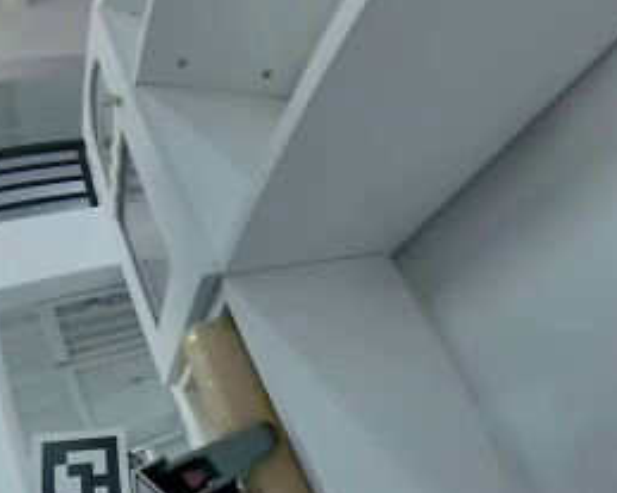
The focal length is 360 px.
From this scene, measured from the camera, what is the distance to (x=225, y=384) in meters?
0.29

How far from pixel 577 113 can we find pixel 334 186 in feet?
0.78

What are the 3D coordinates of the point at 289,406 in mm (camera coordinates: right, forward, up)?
(-14, 260, -122)

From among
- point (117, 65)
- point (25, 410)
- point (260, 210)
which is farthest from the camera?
point (25, 410)

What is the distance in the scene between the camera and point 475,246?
0.39m

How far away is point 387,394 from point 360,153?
8.20 inches

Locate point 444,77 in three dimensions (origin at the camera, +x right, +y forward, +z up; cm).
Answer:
(8.7, 23.6, 11.3)

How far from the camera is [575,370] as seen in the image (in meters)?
0.30

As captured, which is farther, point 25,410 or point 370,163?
point 25,410

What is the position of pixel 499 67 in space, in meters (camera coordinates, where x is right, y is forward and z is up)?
(0.131, 0.247, 0.133)

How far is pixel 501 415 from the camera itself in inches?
13.92

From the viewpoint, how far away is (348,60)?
19.5cm

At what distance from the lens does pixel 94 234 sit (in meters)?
1.86

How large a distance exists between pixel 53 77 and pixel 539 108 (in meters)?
3.97

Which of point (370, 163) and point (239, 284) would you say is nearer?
point (370, 163)

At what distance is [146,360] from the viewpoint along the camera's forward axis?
2.98m

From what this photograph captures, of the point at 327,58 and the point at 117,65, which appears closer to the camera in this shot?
the point at 327,58

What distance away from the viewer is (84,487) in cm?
16.1

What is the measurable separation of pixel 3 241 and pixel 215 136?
1.87 m

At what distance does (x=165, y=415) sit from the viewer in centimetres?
400.1

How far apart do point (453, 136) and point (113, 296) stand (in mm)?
2347

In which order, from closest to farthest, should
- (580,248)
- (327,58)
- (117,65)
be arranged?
(327,58)
(580,248)
(117,65)

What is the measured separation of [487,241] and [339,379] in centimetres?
21.9
